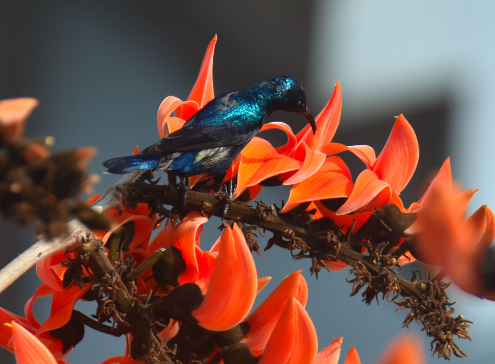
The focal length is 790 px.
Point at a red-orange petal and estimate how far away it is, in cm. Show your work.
Position in the image: (228, 284)
Opposite edges: (218, 330), (241, 231)
Size in the image = sqrt((241 - 218)^2 + (330 - 231)^2) = 102 px
Physical size: about 4.0 cm
Depth = focal length * physical size / size in the image = 790 * 4.0 / 102 = 31.0 cm
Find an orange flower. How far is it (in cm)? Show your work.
Position in the image: (371, 177)
Opposite edges: (283, 211), (417, 147)
Size in the image = sqrt((417 - 283)^2 + (211 - 147)^2) = 148 px
Physical size: about 6.9 cm
Depth = focal length * physical size / size in the image = 790 * 6.9 / 148 = 36.8 cm
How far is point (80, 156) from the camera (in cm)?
22.4
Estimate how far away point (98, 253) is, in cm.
32.2
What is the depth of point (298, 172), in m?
0.348
